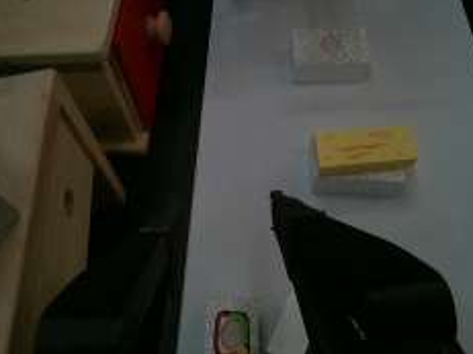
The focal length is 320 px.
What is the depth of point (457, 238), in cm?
23.7
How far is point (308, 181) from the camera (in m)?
0.267
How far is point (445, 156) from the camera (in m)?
0.262
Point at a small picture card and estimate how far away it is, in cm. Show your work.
Position in the image: (232, 326)
Edge pixels: (205, 336), (259, 336)
Size in the image = 259 - 205 = 54 px
True size ≈ 3.6 cm
Distance = focal length × true size / size in the image = 320 × 3.6 / 54 = 21.3 cm
